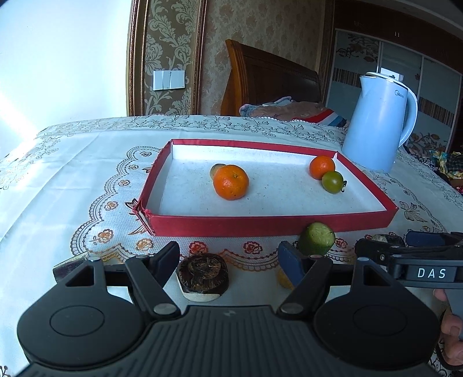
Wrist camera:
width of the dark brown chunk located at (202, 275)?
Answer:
3.8 cm
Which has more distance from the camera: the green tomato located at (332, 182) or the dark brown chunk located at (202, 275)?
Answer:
The green tomato
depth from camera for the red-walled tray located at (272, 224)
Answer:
20.6 cm
